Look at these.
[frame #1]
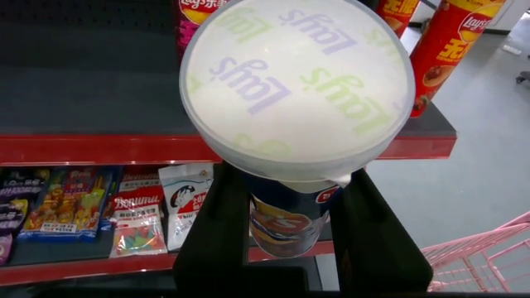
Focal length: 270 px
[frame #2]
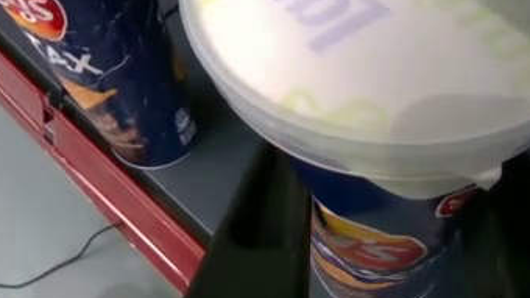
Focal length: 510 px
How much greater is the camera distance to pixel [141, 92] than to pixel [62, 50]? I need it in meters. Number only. 0.040
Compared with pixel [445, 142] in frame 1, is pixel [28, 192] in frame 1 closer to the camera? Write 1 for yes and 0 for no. 0
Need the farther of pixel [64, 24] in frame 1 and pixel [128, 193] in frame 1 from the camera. pixel [128, 193] in frame 1
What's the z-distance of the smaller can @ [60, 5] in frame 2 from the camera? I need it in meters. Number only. 0.221
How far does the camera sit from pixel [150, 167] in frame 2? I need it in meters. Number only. 0.365
